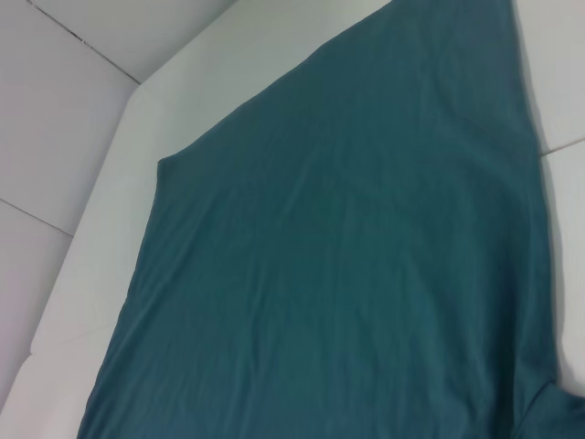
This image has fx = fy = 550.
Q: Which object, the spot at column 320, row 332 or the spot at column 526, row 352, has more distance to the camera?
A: spot at column 320, row 332
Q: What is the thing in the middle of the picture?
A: A piece of dark teal fabric
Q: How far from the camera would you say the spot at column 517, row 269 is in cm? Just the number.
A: 32.5
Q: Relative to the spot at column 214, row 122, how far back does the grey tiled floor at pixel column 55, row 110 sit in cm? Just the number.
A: 24.7
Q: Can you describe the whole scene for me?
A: A dark teal piece of fabric is spread out over a pale surface with thin seams, like large tiles. The cloth fills most of the view and has a few soft wrinkles. Nothing else stands out around it.
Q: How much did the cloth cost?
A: The photo can't tell me that.
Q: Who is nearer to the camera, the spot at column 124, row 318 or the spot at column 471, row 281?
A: spot at column 471, row 281
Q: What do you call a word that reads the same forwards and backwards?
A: A palindrome
